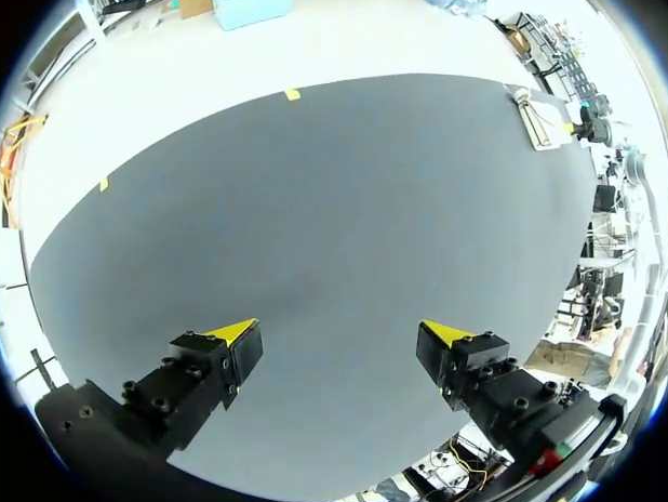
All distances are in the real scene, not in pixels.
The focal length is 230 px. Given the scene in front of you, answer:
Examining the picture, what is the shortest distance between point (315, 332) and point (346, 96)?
29.9cm

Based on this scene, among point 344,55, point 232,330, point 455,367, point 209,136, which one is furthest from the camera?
point 344,55

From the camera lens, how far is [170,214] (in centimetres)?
20.5

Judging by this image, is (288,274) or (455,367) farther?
(288,274)

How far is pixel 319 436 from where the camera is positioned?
0.252m

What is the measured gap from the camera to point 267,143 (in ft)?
0.758

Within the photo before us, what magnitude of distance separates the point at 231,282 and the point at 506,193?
1.558ft

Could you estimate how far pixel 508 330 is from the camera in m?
0.349

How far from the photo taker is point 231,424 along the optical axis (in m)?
0.221

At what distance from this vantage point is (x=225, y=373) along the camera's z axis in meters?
0.071

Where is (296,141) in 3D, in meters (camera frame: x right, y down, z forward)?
(-0.043, -0.126, 0.239)

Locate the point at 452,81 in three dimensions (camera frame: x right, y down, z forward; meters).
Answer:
(0.227, -0.325, 0.307)

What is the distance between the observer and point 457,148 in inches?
11.89

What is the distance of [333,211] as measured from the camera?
9.93 inches

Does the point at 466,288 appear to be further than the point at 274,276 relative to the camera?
Yes

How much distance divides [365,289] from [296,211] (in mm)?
119

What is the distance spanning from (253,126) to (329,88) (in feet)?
0.375
